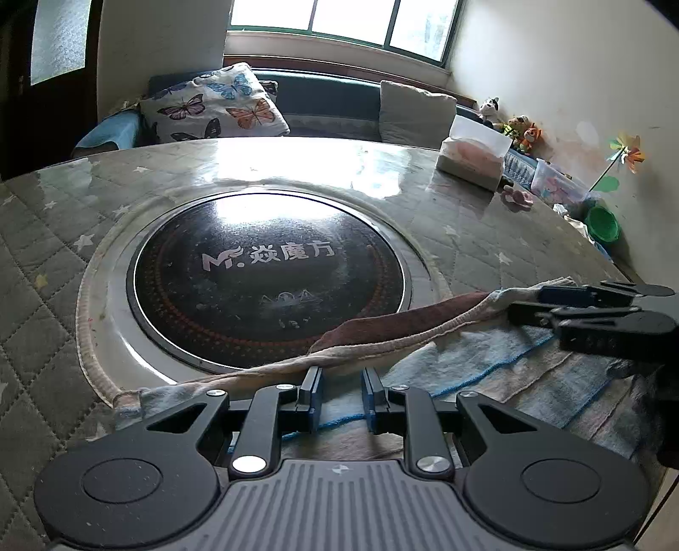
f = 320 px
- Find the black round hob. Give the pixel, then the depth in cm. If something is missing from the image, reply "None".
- (267, 276), 24 cm
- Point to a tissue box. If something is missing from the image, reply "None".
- (471, 157)
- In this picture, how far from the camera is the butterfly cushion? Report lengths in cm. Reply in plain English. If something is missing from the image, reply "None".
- I'd estimate 115 cm.
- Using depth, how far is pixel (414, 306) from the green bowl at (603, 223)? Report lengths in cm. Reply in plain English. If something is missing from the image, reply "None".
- Straight line: 194 cm.
